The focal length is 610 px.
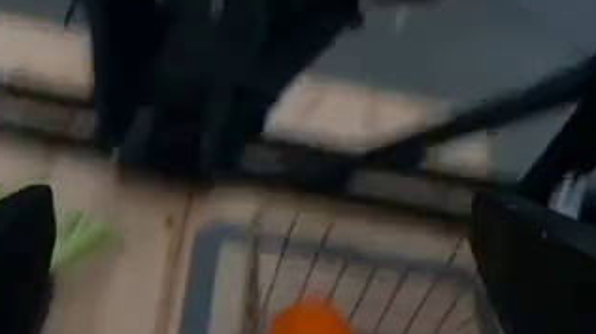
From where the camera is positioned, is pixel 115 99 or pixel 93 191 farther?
pixel 93 191

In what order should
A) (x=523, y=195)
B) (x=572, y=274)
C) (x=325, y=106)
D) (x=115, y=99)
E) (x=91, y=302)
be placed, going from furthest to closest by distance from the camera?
(x=325, y=106) > (x=523, y=195) > (x=91, y=302) > (x=115, y=99) > (x=572, y=274)

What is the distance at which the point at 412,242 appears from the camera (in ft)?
2.116

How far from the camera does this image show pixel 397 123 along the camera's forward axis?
752mm

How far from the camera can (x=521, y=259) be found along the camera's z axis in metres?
0.100

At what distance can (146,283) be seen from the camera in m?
0.543

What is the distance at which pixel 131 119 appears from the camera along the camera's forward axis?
24.5 centimetres

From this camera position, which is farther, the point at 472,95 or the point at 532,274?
the point at 472,95

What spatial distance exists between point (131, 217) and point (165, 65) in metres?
0.355

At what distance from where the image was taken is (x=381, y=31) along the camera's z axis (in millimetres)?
2310

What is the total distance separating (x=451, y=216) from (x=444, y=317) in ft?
0.380

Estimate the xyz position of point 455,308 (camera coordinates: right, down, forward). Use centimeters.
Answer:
(14.5, 13.1, 60.9)

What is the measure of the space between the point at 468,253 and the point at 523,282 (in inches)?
22.66

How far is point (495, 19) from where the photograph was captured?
2513mm

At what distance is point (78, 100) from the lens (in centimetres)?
63.6

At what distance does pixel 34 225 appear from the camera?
0.092 meters

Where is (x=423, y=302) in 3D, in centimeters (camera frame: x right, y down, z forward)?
(11.4, 12.5, 60.0)

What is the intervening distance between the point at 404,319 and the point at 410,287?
0.117 ft

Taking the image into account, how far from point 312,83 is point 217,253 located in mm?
277

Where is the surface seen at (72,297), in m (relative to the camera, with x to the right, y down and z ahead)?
(-0.195, 0.113, 0.516)

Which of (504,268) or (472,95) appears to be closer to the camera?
(504,268)

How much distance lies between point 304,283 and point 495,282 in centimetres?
48.6

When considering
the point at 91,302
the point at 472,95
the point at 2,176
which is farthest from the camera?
the point at 472,95
